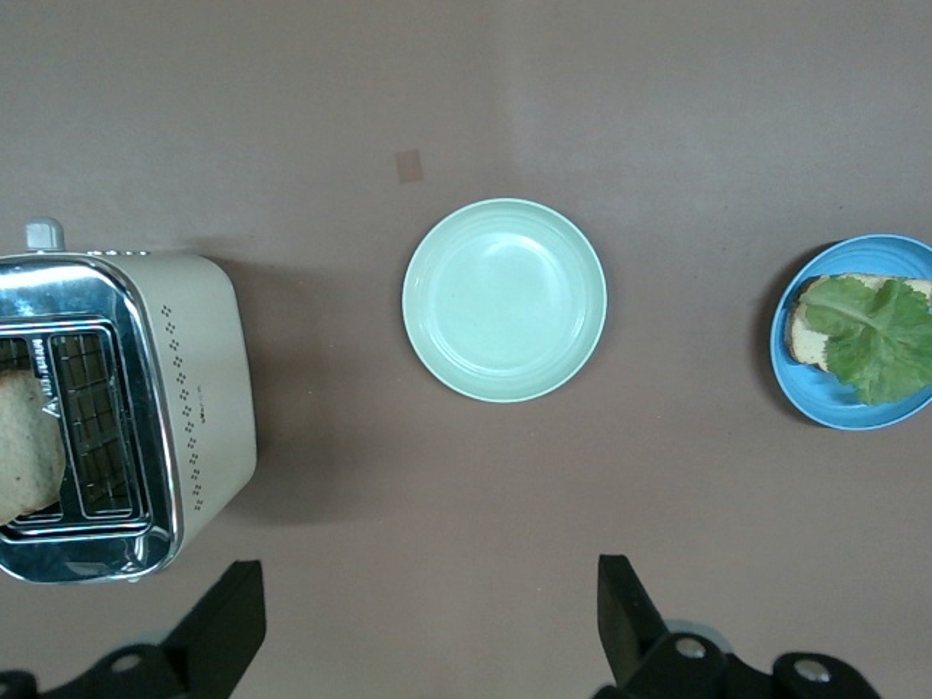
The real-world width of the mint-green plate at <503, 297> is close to 204 mm.
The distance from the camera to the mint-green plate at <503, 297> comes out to 567 mm.
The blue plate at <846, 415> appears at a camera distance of 585 mm.
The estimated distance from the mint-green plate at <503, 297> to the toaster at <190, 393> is 296 mm.
